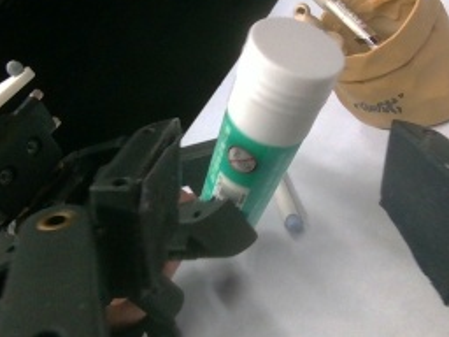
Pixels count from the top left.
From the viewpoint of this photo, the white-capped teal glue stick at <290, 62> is 9.0 centimetres away.
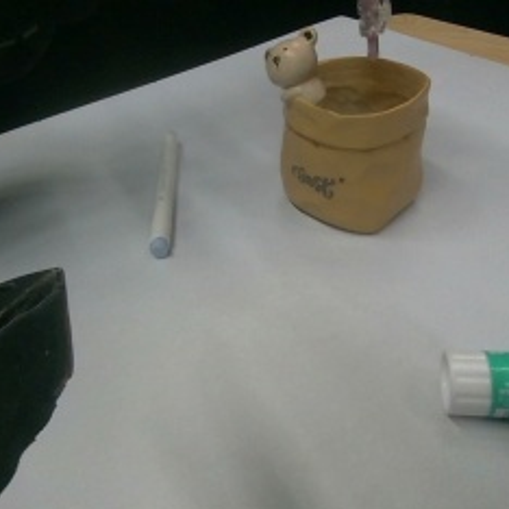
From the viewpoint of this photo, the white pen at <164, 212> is 30.9 centimetres away.
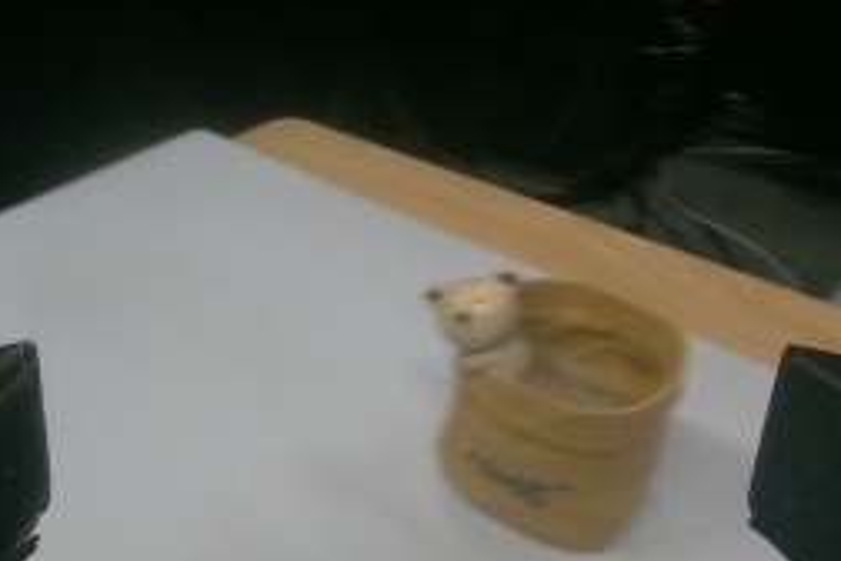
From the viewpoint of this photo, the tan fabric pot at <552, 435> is 24.0 centimetres away.
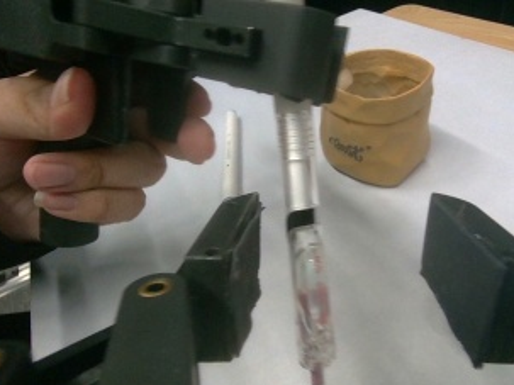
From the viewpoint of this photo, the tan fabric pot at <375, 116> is 23.5 centimetres away.
